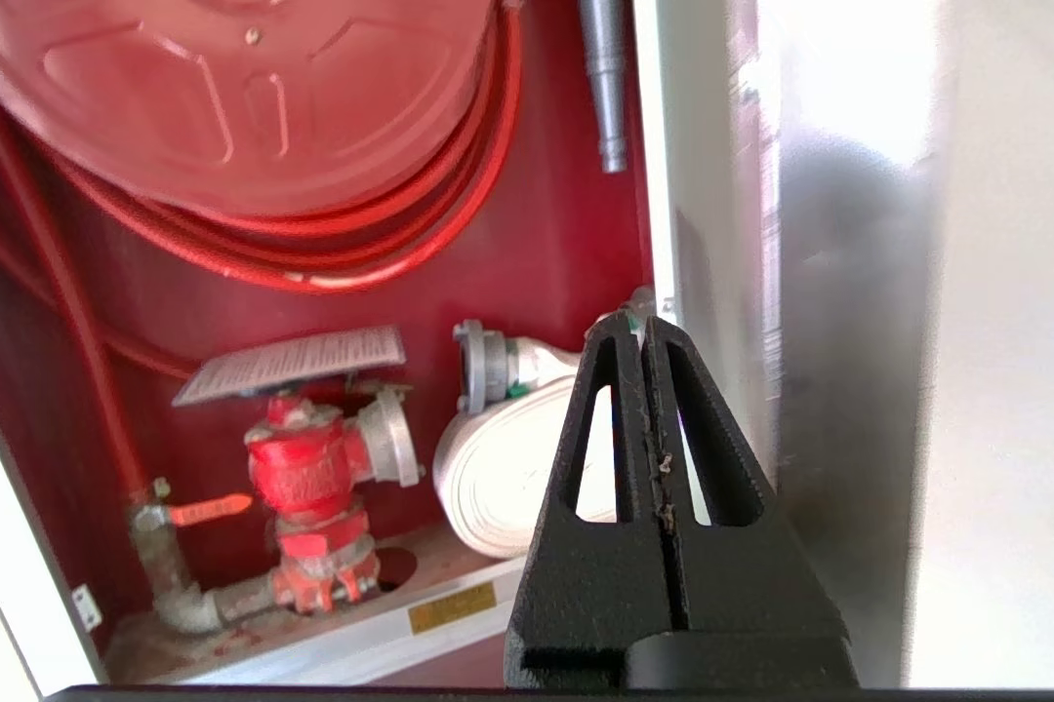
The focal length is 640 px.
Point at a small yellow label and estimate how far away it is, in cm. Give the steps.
Location: (470, 601)
Opposite edges: (410, 622), (494, 593)
Size in pixels = sqrt((494 - 410)**2 + (622 - 593)**2) = 89 px
True size ~ 9.2 cm
Distance = focal length * true size / size in pixels = 640 * 9.2 / 89 = 66.2 cm
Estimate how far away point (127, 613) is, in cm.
70.0
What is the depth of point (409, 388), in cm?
75.7
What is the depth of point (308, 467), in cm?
63.0
